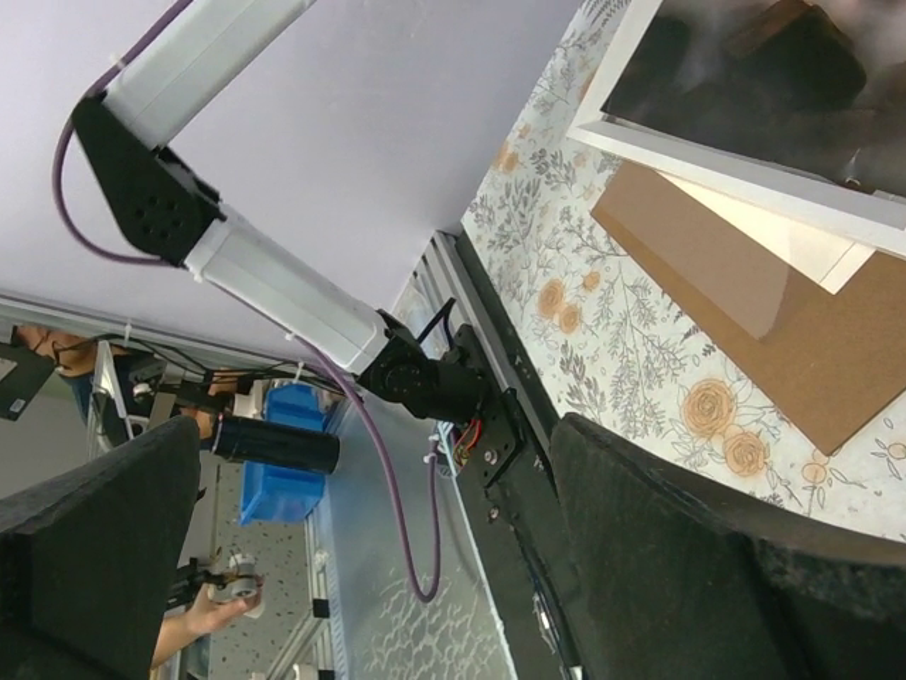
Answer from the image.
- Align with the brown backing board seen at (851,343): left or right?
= right
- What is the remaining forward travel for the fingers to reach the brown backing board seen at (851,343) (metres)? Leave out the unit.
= 0.133
